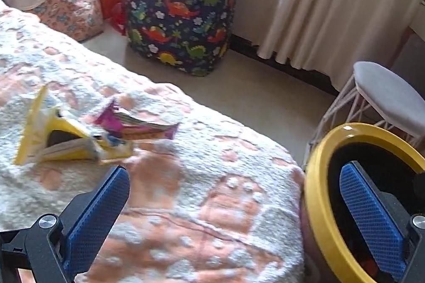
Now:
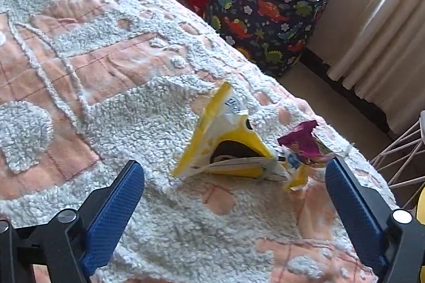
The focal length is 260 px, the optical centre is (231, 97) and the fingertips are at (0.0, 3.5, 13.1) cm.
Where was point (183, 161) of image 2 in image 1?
[21, 153]
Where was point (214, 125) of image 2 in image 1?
[37, 120]
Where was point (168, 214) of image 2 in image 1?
[17, 193]
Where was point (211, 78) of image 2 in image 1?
[58, 86]
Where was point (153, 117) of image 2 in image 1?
[14, 127]
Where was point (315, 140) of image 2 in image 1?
[118, 114]
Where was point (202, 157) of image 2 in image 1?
[34, 147]
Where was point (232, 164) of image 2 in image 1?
[58, 149]
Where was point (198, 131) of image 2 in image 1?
[29, 127]
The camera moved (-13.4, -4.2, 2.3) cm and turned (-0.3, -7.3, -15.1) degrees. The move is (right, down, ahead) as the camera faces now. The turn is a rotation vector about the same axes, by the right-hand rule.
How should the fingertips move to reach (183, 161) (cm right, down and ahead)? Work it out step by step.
Match in image 1: (21, 153)
Lens distortion: too large to triangulate
Depth ≈ 16.5 cm
Right of the camera = (x − centre x) × depth ÷ focal length = (183 − 231) × 16.5 ÷ 260 = -3.0 cm
Down from the camera = (y − centre y) × depth ÷ focal length = (161 − 97) × 16.5 ÷ 260 = 4.1 cm
Offset = (right, down, depth) − fingertips = (-3.0, 4.1, 16.5) − (0.0, 3.5, 13.1) = (-3.0, 0.6, 3.4) cm
Between the fingers? no
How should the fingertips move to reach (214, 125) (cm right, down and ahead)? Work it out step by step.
Match in image 1: (37, 120)
Lens distortion: too large to triangulate
Depth ≈ 17.5 cm
Right of the camera = (x − centre x) × depth ÷ focal length = (214 − 231) × 17.5 ÷ 260 = -1.1 cm
Down from the camera = (y − centre y) × depth ÷ focal length = (125 − 97) × 17.5 ÷ 260 = 1.9 cm
Offset = (right, down, depth) − fingertips = (-1.1, 1.9, 17.5) − (0.0, 3.5, 13.1) = (-1.1, -1.6, 4.4) cm
Between the fingers? no
